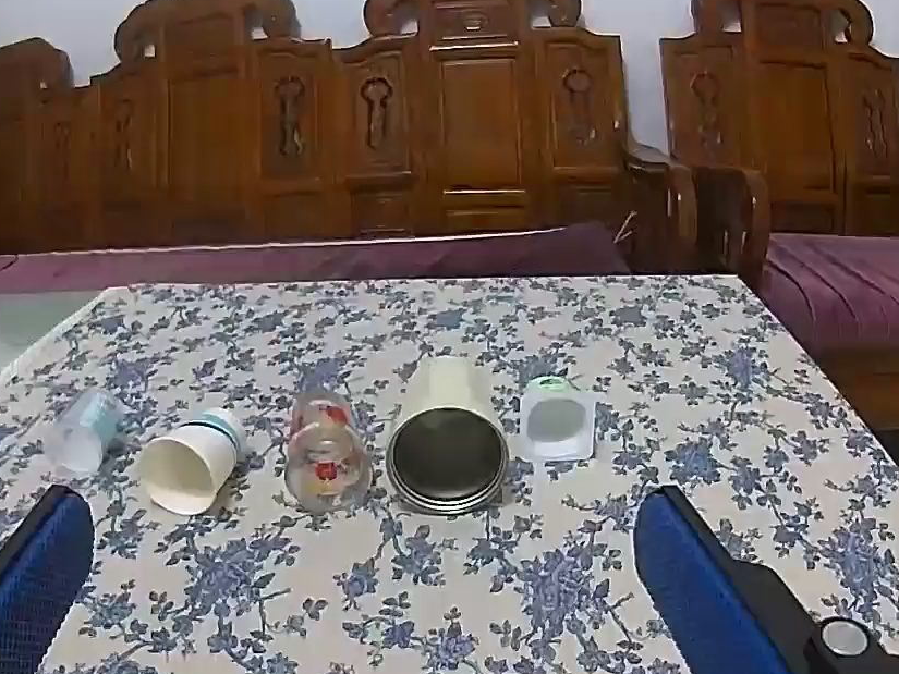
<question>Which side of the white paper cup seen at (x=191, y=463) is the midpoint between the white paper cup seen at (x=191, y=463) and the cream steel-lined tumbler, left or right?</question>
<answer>Right.</answer>
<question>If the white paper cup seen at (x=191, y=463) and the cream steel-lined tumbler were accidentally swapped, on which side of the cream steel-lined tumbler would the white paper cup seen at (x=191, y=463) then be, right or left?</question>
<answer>Right.</answer>
